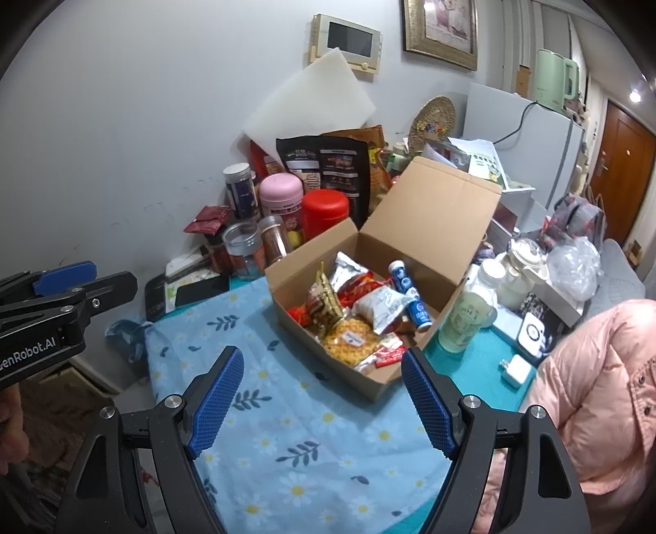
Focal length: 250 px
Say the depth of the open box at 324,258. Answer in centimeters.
48.0 centimeters
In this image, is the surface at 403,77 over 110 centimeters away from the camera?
Nope
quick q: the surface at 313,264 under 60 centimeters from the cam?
Yep
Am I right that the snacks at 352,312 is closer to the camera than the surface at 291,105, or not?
Yep
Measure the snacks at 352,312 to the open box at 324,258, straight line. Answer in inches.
4.5 inches
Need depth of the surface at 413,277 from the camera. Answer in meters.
0.476 meters
